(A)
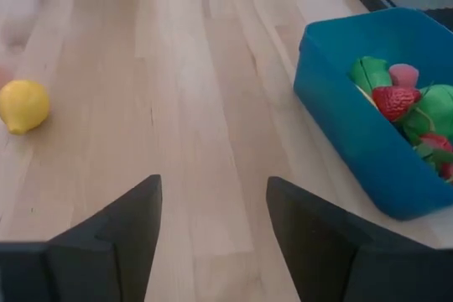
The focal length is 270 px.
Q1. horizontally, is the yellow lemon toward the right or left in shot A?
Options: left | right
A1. left

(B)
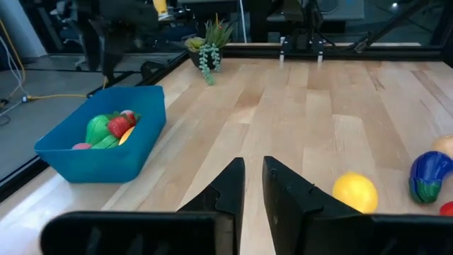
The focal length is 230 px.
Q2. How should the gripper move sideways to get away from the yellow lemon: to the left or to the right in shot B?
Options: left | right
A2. left

